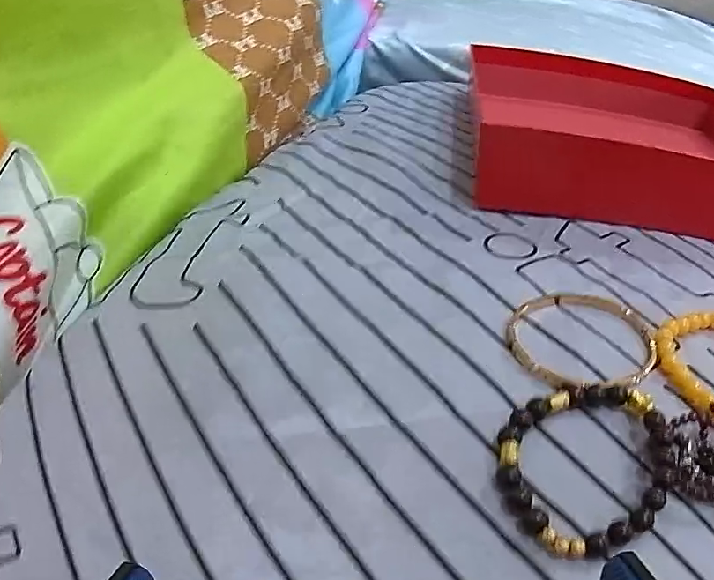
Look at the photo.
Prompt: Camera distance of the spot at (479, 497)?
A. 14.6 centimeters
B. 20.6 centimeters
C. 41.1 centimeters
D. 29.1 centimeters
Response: A

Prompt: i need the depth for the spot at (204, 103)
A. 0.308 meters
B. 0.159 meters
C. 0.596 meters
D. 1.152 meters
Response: A

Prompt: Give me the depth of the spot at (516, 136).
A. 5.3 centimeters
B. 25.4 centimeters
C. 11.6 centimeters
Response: B

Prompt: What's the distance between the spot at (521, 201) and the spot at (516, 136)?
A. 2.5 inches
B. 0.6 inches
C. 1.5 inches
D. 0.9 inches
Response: C

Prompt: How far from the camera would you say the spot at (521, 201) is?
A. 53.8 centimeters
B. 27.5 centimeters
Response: B

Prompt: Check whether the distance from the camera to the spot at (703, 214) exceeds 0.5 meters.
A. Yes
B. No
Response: B

